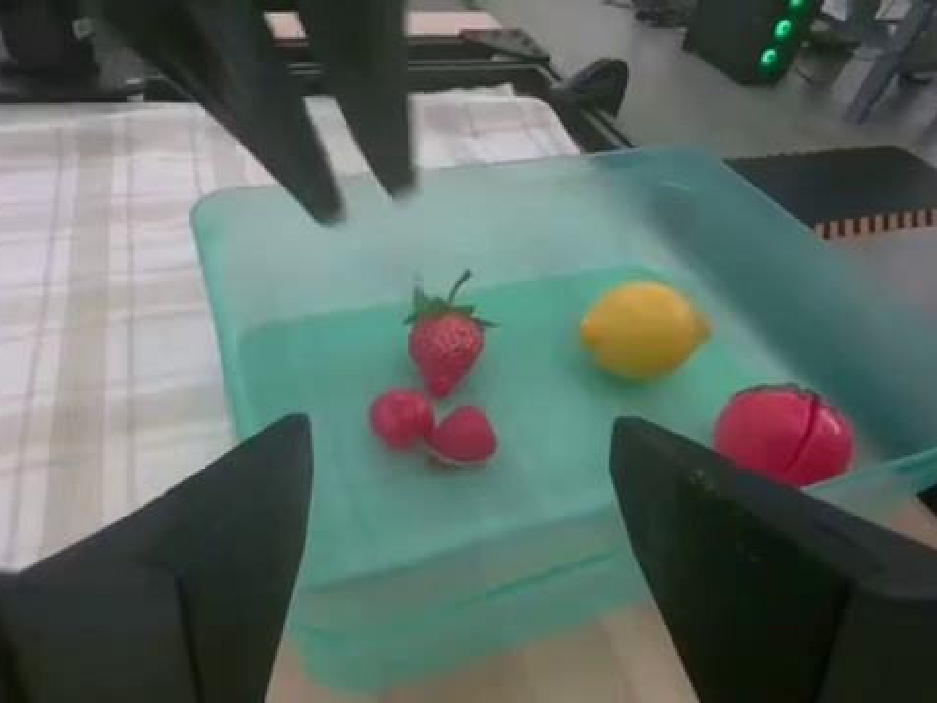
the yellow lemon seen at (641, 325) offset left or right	0.096 m to the right
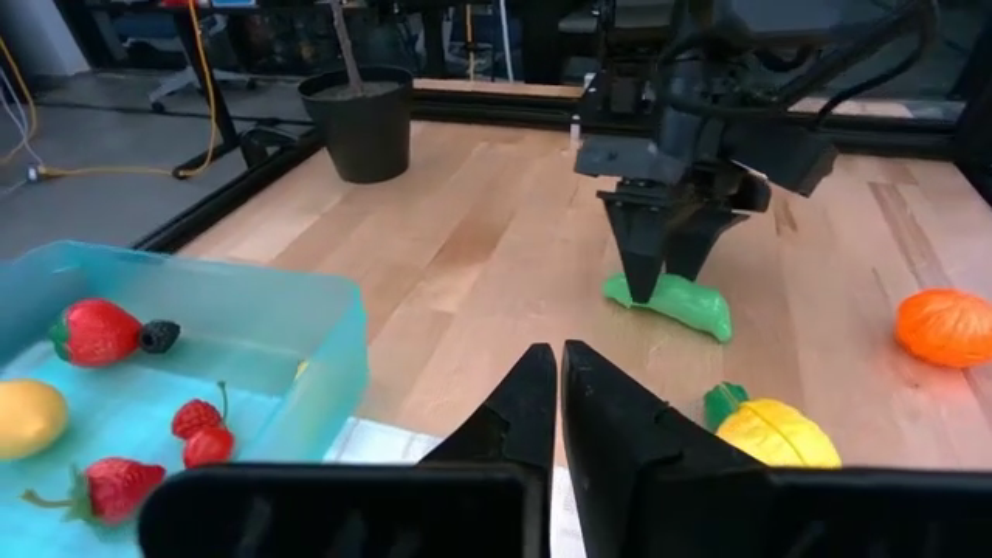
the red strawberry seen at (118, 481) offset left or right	0.197 m to the left
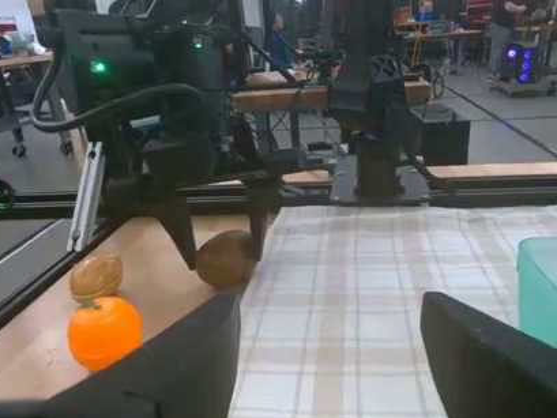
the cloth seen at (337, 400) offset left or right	0.017 m to the right
